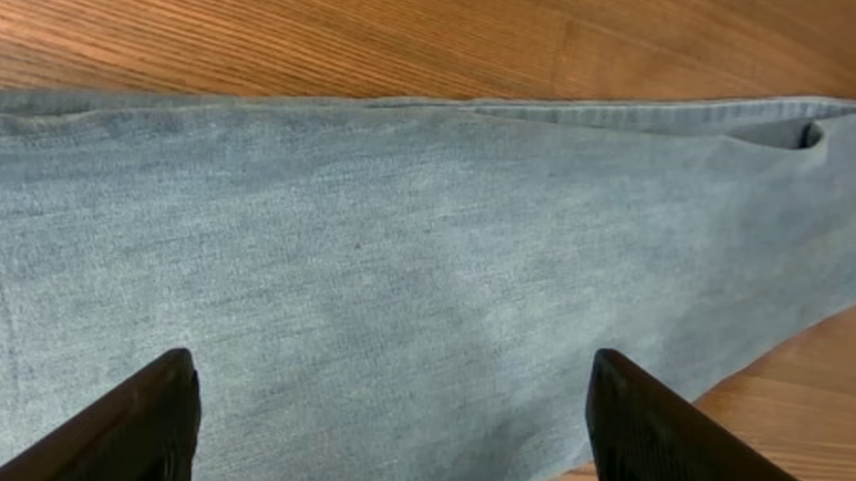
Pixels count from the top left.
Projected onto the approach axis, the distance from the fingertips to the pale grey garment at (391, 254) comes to 7.0 inches.
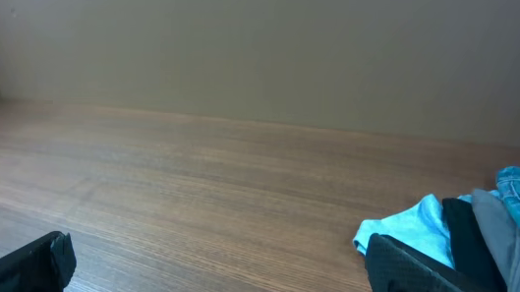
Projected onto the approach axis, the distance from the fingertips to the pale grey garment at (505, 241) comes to 6.0 inches.
